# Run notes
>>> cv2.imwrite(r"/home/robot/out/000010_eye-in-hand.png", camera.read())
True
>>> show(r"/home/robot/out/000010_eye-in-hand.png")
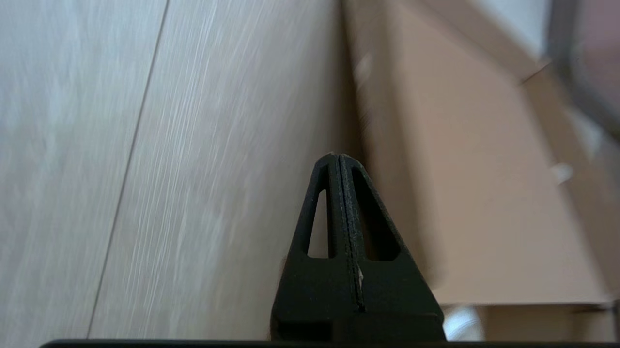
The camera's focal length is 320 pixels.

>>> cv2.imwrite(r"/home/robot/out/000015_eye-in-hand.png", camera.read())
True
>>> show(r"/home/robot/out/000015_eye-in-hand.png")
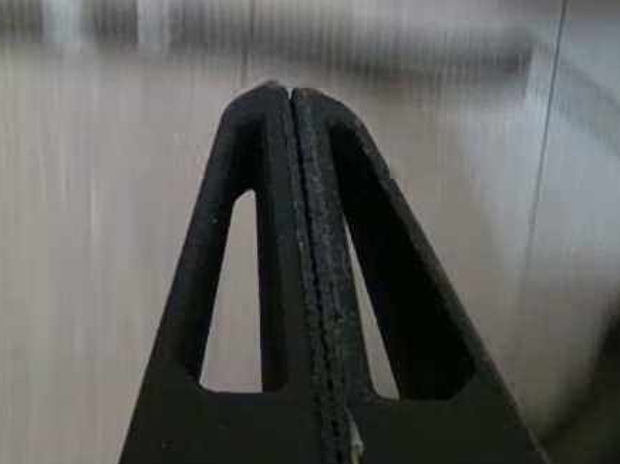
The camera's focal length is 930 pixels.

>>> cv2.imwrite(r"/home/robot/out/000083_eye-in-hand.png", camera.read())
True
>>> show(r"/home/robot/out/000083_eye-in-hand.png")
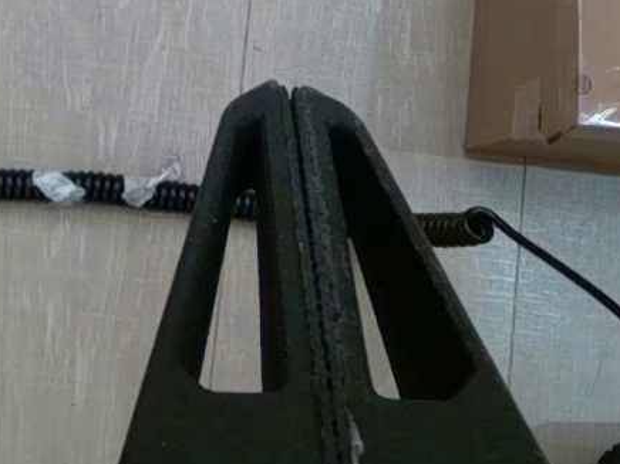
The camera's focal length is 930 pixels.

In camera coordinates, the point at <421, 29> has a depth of 65.1 cm.
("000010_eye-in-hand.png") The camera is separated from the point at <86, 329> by 20.6 cm.
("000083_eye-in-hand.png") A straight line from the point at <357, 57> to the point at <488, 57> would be 8.7 cm long.
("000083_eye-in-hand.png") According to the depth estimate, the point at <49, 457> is 59.3 cm from the camera.
